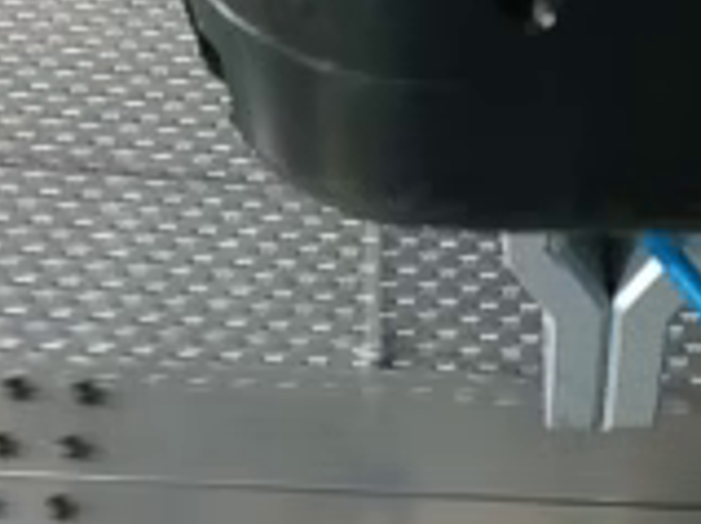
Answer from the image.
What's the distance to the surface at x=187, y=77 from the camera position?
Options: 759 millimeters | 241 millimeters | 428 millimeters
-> 759 millimeters
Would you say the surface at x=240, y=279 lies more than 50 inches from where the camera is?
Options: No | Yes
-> No
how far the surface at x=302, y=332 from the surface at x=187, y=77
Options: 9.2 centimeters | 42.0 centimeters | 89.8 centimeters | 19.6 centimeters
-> 19.6 centimeters
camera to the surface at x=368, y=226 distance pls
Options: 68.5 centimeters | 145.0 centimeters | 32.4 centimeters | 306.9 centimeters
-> 68.5 centimeters
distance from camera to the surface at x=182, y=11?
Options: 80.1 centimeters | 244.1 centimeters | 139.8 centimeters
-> 80.1 centimeters
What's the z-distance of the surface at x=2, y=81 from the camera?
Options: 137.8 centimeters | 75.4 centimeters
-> 75.4 centimeters
